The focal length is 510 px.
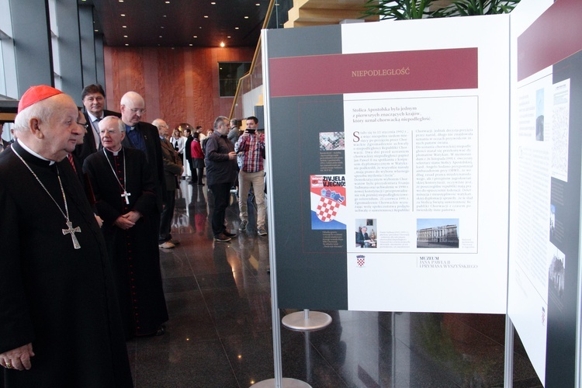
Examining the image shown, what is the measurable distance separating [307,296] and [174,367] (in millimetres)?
1238

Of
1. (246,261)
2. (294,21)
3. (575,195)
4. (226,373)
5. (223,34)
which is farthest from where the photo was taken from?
(223,34)

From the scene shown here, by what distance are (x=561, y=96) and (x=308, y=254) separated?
4.55 ft

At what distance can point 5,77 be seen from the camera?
623cm

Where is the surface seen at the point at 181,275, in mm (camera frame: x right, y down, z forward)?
(-1168, 871, 5383)

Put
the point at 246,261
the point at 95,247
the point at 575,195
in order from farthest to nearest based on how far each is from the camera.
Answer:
1. the point at 246,261
2. the point at 95,247
3. the point at 575,195

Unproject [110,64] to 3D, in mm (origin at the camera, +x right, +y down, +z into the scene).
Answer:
(-7646, -5476, 21453)

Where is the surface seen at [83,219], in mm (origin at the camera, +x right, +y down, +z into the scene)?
(-883, 111, 2152)

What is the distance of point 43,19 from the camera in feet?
21.3

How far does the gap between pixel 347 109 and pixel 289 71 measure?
322 millimetres

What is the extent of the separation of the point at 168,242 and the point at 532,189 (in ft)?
18.5

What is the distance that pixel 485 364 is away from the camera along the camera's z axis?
3.11m

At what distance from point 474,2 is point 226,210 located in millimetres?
7059

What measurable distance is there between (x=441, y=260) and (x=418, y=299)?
0.22 m

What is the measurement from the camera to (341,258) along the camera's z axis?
8.07ft

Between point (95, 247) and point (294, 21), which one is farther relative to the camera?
point (294, 21)

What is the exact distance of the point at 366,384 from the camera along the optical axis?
9.53ft

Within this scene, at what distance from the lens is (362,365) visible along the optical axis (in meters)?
3.16

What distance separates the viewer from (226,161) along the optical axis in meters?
6.98

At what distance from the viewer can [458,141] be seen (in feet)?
7.55

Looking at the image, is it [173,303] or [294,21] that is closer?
[173,303]

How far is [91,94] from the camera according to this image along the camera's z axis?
411 cm

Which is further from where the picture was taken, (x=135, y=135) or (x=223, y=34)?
(x=223, y=34)
